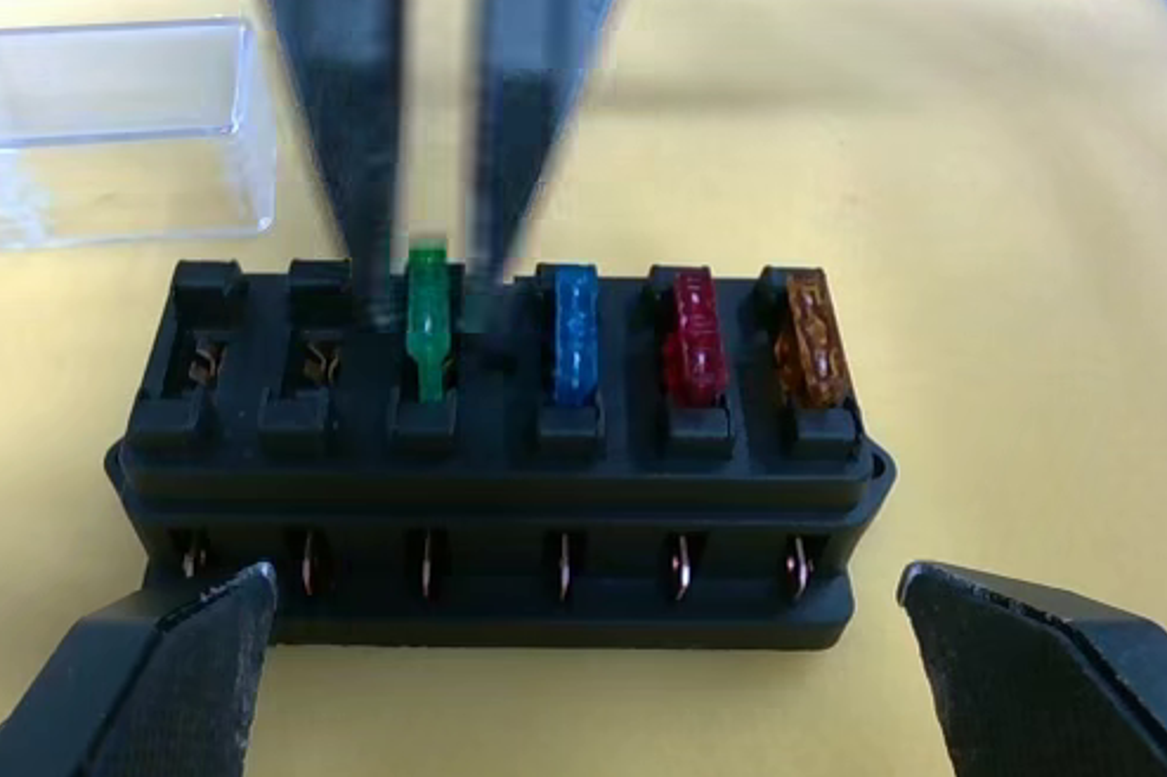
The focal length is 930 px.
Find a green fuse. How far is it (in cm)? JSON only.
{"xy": [426, 338], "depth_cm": 10.8}
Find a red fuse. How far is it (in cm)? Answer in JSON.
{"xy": [695, 369], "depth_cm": 11.0}
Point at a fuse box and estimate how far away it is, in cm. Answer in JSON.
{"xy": [631, 464], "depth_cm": 11.1}
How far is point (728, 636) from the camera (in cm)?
12.3
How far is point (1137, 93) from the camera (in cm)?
20.4
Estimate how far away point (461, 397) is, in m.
0.12
